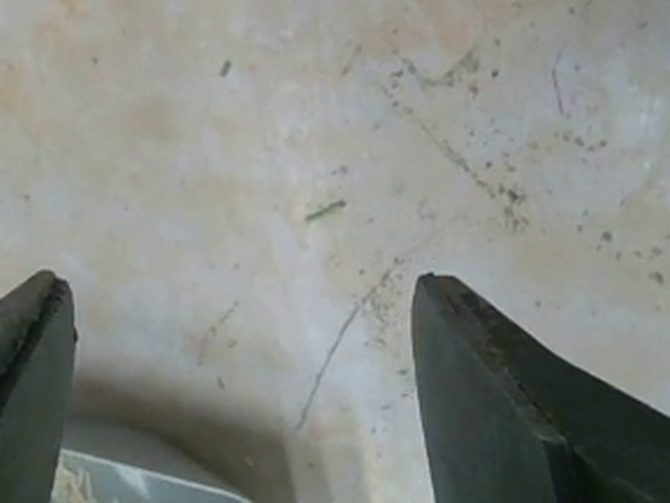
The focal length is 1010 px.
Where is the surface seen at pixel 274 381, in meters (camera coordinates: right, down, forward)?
(-0.020, 0.041, 0.328)

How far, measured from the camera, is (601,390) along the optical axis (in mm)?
102

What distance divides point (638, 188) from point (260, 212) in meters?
0.11

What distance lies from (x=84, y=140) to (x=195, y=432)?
0.11 meters

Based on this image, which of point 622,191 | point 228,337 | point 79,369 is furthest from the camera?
point 79,369

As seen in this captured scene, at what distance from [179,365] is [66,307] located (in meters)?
0.20

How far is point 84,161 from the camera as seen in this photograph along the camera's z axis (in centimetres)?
33.0

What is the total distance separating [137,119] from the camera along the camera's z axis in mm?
312

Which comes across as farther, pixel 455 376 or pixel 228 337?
pixel 228 337

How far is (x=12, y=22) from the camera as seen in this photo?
0.32m

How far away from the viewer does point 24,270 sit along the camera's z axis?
0.36 meters

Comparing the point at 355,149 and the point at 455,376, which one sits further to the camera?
the point at 355,149

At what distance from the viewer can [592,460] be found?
0.08 meters

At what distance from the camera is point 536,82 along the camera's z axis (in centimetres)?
25.0

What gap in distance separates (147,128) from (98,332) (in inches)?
3.37

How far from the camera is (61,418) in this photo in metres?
0.14

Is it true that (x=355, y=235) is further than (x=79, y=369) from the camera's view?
No

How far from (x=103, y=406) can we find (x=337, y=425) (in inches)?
3.91

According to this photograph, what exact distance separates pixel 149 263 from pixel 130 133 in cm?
4.5

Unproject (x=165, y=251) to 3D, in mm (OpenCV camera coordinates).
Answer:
(-56, 0, 328)

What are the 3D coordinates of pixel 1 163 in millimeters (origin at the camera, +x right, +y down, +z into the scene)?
(-119, -31, 348)

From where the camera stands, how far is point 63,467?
0.39 meters

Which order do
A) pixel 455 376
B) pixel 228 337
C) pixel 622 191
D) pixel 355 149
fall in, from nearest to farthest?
pixel 455 376
pixel 622 191
pixel 355 149
pixel 228 337
